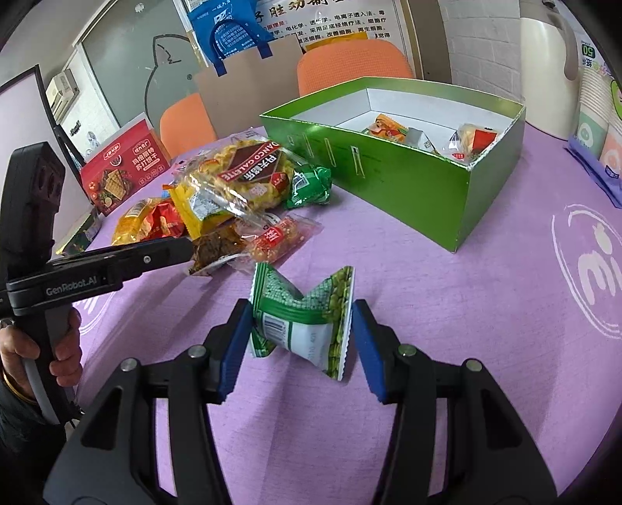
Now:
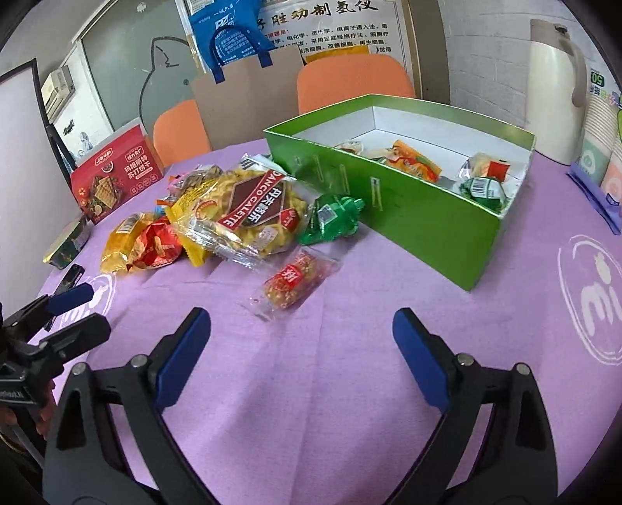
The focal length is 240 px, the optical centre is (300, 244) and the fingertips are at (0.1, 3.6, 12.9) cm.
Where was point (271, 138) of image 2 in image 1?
[268, 122]
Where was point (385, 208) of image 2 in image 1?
[367, 175]
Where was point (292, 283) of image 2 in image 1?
[274, 243]
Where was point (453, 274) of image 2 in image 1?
[437, 236]
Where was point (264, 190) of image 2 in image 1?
[261, 156]
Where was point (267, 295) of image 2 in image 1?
[251, 253]
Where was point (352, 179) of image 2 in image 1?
[337, 151]
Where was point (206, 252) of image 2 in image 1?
[203, 224]
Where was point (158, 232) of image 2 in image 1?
[163, 211]
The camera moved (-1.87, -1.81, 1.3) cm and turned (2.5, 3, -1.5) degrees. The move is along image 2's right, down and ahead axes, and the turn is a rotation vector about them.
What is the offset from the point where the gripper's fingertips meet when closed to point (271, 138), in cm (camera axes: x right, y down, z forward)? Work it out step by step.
In image 1: (268, 122)
Lens distortion: too large to triangulate
Depth by eye ≈ 26.5 cm
Right of the camera ≈ -3.4 cm
Down from the camera ≈ -12.7 cm
Offset = (right, down, depth) - fingertips = (-3.4, -12.7, 26.5) - (0.1, 3.6, 12.9) = (-3.5, -16.3, 13.6) cm
If I closed now, would that point be between the fingertips? no
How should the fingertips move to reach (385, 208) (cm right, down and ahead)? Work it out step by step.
In image 1: (367, 175)
Lens distortion: small
Without the rotation = (367, 175) rotated by (-2.5, -3, 1.5) degrees = (355, 189)
Disparity in x = 355 - 385 = -30 px
Pixels from centre = 355 - 300 = 55 px
Depth = (focal length * move right - pixels from centre * move ahead) / disparity = (240 * (-1.87) - 55 * 1.3) / (-30) = (-448.8 - 71.5) / (-30) = -520.3 / (-30) = 17.3 cm
Right of the camera ≈ 6.5 cm
Down from the camera ≈ -2.7 cm
Offset = (right, down, depth) - fingertips = (6.5, -2.7, 17.3) - (0.1, 3.6, 12.9) = (6.4, -6.3, 4.4) cm
If I closed now, would that point be between the fingertips? no
